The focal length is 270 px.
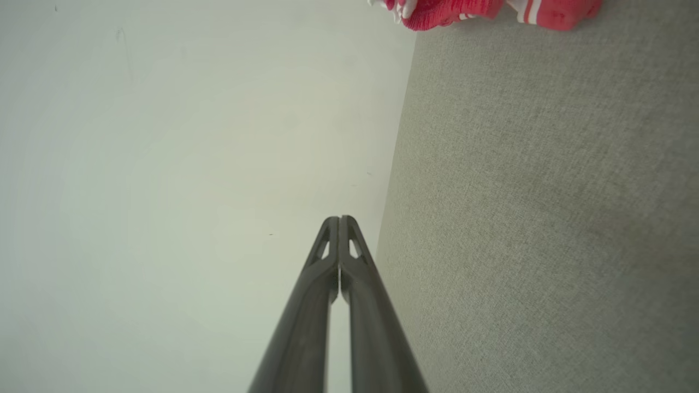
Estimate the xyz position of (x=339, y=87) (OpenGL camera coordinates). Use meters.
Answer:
(-0.022, 0.243, -0.498)

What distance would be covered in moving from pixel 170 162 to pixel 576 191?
23.48 inches

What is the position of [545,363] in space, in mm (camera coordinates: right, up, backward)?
(118, -90, -156)

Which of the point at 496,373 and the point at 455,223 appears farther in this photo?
the point at 455,223

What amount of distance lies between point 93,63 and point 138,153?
161 mm

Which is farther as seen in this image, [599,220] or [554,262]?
[554,262]

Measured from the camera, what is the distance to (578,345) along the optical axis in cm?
13.8

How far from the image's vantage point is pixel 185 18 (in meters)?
0.43

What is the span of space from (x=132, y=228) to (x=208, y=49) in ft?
1.25

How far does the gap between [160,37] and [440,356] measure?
0.63 meters

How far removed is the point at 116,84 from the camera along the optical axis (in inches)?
17.56

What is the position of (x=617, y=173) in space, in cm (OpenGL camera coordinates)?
(12.7, 2.0, -12.1)

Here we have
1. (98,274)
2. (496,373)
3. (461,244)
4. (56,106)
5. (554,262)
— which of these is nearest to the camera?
(554,262)

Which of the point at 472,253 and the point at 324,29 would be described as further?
the point at 324,29

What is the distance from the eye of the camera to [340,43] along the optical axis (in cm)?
47.4

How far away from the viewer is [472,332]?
0.718 feet

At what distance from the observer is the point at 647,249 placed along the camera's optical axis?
0.11 metres

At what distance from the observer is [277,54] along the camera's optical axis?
1.523 ft

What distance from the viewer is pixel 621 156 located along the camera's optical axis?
0.12 m

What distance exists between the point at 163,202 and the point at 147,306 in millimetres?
256

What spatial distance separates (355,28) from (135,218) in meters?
0.56

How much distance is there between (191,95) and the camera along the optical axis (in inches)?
18.41

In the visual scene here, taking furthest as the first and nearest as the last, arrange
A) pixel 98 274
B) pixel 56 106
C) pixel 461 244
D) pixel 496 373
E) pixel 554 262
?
1. pixel 98 274
2. pixel 56 106
3. pixel 461 244
4. pixel 496 373
5. pixel 554 262
